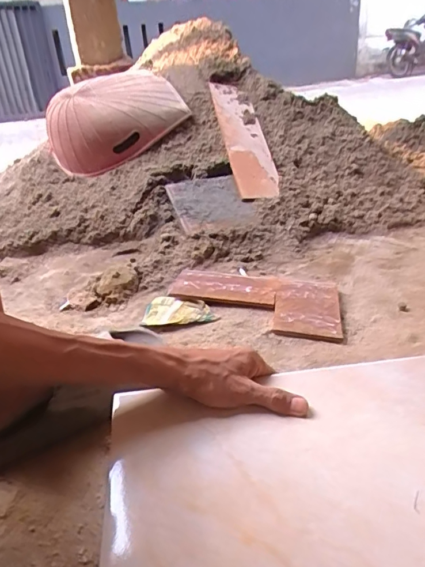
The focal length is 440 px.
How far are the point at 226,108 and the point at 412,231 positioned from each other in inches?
23.40

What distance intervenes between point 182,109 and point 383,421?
982 millimetres

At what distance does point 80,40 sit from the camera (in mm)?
2031

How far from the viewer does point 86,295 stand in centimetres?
87.4

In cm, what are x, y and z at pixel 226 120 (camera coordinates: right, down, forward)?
(3.8, -44.4, 119.5)

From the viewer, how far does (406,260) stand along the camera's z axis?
0.937m

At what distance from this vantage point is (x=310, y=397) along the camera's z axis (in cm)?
46.8

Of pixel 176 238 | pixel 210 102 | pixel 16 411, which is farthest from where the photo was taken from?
pixel 210 102

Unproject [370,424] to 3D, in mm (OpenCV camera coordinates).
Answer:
(156, 139, 434)

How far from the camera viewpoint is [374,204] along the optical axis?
1.078 meters

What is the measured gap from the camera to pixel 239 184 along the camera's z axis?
107.0 cm

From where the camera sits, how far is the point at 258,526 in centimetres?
35.8

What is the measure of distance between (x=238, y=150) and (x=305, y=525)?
96.1 cm

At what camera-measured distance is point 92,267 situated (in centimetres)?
97.5

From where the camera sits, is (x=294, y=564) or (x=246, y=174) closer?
(x=294, y=564)

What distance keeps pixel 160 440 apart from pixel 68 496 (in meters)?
0.140

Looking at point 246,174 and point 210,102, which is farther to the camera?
point 210,102

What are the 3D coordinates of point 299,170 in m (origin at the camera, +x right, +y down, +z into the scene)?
(0.220, -0.288, 1.114)

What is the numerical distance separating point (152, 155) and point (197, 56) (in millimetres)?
405

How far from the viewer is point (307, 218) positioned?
40.38 inches

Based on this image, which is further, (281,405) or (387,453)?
(281,405)

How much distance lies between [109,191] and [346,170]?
615 mm

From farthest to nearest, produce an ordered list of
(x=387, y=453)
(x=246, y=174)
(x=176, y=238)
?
(x=246, y=174) > (x=176, y=238) > (x=387, y=453)
